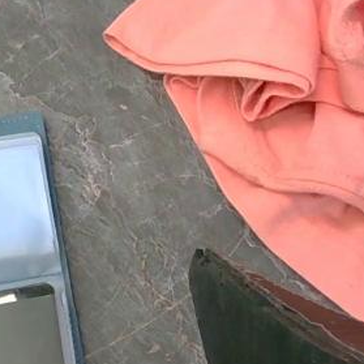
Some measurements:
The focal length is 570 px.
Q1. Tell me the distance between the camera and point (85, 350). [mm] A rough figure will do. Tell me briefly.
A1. Roughly 255 millimetres.

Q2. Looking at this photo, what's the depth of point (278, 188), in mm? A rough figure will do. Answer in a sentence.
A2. Point (278, 188) sits about 275 millimetres away.

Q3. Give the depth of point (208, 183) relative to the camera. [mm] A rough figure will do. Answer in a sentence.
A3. It's 290 millimetres away.

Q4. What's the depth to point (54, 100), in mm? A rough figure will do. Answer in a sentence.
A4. It's about 289 millimetres away.

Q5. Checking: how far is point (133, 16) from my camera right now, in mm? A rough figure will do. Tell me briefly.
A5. Around 305 millimetres.

